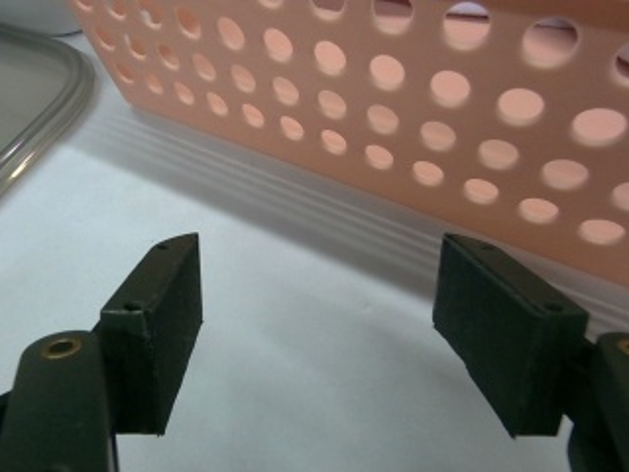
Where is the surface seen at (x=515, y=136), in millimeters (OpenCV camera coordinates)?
(45, -23, 100)

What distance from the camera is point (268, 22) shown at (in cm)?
10.5

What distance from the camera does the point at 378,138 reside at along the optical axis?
12.2cm

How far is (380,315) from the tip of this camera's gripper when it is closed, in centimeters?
3.0

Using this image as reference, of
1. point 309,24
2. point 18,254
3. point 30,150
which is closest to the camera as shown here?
point 309,24

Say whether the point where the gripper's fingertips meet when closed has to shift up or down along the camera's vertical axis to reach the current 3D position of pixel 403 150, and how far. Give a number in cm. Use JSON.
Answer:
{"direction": "up", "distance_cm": 3.0}

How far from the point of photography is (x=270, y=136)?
0.481 ft

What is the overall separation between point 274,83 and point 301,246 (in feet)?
0.17

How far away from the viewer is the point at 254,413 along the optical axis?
4.52 inches

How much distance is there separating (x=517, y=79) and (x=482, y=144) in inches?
0.81

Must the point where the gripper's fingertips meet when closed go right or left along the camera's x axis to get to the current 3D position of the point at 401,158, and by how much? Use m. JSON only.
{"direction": "right", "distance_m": 0.025}

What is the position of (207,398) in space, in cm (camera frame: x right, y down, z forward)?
(-3.0, 4.5, 11.7)

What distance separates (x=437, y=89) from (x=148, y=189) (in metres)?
0.11

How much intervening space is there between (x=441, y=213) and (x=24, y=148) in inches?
6.59

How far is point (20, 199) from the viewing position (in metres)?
0.16

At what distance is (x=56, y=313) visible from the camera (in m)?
0.13

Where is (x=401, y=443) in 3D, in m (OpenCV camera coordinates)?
(0.022, 0.053, 0.110)

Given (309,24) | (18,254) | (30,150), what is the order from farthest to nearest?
(30,150) → (18,254) → (309,24)

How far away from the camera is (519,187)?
0.368 feet

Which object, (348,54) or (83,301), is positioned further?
(83,301)

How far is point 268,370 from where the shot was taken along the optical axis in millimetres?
121

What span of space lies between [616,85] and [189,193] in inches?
4.95

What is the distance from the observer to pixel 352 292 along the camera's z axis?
0.434ft

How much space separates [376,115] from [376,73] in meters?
0.01

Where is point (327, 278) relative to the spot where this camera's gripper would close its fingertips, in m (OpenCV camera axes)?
(0.004, 0.007, 0.022)

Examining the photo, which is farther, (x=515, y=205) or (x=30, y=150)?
(x=30, y=150)

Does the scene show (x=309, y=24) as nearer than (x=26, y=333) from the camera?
Yes
